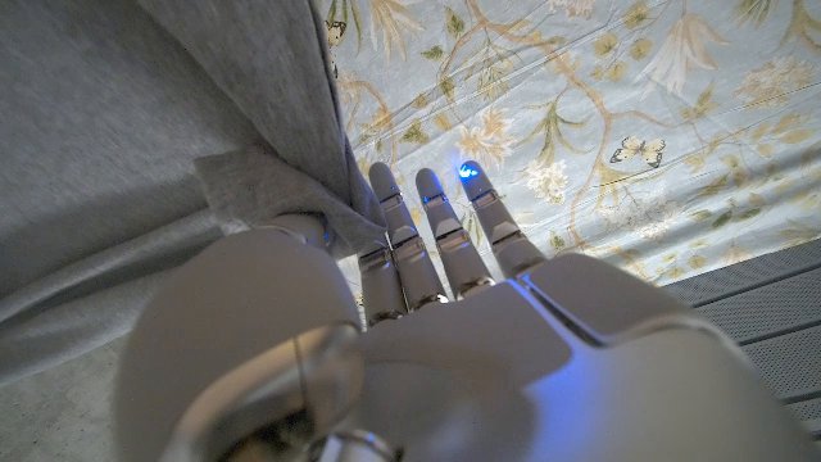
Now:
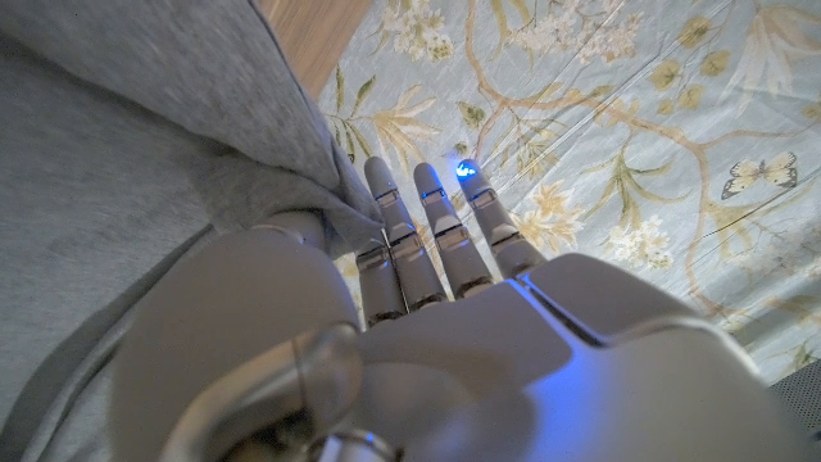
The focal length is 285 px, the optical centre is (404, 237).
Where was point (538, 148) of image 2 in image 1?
[497, 74]
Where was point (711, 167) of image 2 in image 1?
[611, 134]
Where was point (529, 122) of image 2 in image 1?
[496, 48]
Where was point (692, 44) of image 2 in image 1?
[631, 25]
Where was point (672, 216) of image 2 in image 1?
[574, 164]
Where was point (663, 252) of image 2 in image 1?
[560, 191]
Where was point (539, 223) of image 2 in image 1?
[481, 140]
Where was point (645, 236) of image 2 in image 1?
[552, 175]
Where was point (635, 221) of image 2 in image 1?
[548, 160]
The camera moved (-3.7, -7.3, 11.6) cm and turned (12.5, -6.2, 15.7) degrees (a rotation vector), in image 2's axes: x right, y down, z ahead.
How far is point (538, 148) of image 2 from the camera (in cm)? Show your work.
Same point in image 1: (497, 74)
Lens distortion: small, but non-square pixels can throw off triangulation
Depth: about 40.5 cm
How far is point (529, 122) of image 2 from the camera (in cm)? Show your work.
Same point in image 1: (496, 48)
Lens distortion: small, but non-square pixels can throw off triangulation
Depth: about 39.7 cm
